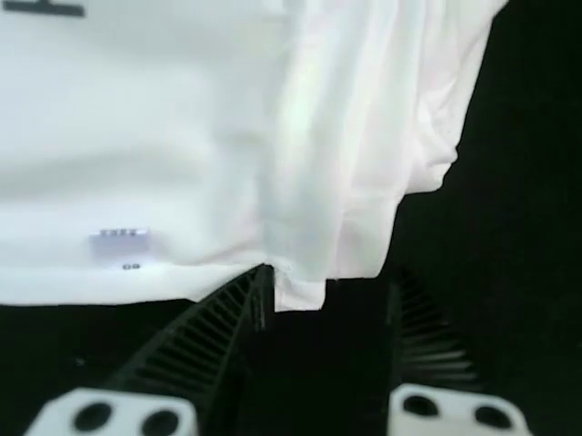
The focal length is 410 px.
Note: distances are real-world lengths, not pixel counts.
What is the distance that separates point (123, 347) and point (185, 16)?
0.409ft

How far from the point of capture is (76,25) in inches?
4.20

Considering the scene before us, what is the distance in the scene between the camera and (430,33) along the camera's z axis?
4.24 inches

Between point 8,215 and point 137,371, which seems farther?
point 8,215

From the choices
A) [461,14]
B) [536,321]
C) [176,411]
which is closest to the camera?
[176,411]

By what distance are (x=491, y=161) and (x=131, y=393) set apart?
118 millimetres

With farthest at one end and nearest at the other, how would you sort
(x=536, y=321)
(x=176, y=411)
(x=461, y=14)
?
1. (x=536, y=321)
2. (x=461, y=14)
3. (x=176, y=411)

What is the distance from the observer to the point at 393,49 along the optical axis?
110 millimetres

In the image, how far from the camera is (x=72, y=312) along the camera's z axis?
0.16 metres

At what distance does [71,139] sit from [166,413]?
0.08 metres

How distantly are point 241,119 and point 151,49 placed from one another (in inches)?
1.16

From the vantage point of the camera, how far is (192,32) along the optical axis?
0.11 meters

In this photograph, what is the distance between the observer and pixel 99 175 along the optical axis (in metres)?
0.12

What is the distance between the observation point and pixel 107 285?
12.6cm

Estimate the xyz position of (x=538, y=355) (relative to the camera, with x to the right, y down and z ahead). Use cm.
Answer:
(9.3, 5.4, 16.2)

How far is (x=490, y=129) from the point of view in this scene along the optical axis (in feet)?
0.41

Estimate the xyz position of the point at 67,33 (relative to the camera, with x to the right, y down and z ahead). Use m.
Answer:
(-0.061, -0.048, 0.107)

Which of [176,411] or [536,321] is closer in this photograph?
[176,411]

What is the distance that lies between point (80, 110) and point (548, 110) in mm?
135

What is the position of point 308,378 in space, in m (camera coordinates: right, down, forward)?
(0.003, 0.066, 0.168)

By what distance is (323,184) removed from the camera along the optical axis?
0.404 ft

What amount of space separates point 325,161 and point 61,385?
14.8 cm

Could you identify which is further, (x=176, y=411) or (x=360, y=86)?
(x=360, y=86)
